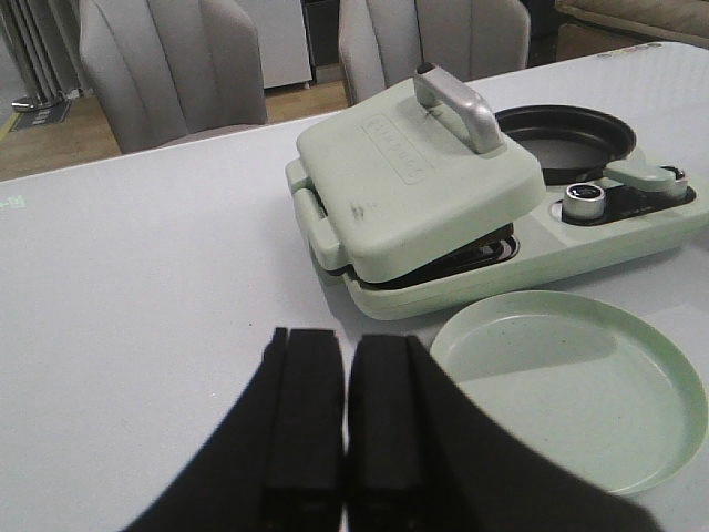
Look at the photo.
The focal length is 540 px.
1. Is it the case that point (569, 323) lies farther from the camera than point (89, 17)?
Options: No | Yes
No
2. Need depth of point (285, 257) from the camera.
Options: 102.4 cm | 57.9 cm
57.9 cm
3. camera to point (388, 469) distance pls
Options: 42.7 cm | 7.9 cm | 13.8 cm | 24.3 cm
7.9 cm
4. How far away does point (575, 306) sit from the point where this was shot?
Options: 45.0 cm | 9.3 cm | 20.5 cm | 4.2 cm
45.0 cm
